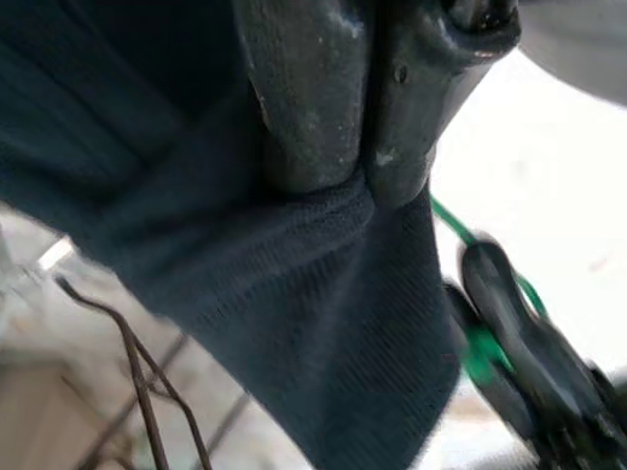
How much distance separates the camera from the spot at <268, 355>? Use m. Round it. about 0.10 meters
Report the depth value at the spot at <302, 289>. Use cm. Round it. about 9 centimeters
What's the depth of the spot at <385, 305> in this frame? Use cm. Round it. about 10 centimeters
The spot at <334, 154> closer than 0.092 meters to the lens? yes
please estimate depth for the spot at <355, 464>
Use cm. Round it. about 10 centimeters
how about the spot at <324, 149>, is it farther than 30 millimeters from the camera yes
